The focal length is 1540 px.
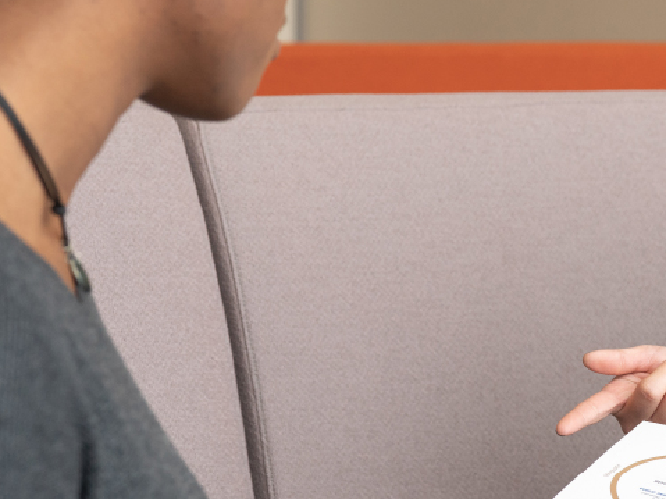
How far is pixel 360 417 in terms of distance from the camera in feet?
4.70

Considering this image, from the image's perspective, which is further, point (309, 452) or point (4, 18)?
point (309, 452)

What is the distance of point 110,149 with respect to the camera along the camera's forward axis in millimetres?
1388

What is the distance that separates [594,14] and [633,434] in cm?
487

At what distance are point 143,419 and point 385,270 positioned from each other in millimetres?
886

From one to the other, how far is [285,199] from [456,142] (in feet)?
0.60

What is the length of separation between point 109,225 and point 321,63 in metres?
1.05

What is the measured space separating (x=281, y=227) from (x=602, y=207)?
1.08 feet

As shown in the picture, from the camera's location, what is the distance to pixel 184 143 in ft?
4.72

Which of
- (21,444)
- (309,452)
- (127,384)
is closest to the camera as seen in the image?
(21,444)

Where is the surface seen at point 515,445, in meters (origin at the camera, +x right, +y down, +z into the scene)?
(0.17, 0.19, 1.47)

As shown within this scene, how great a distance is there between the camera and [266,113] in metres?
1.47

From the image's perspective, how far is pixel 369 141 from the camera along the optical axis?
148cm

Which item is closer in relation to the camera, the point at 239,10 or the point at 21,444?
the point at 21,444

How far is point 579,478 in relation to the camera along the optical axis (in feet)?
3.40

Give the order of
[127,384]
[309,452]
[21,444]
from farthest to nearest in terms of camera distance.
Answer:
1. [309,452]
2. [127,384]
3. [21,444]

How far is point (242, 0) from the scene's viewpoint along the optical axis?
1.94 ft

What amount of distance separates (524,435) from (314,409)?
210mm

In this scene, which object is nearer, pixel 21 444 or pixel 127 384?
pixel 21 444

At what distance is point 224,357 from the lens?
55.5 inches

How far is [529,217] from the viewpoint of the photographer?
150 centimetres

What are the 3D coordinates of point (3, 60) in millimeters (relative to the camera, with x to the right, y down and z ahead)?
(-114, -66, 556)

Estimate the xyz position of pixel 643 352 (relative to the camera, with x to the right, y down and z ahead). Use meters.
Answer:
(0.25, 0.08, 1.21)
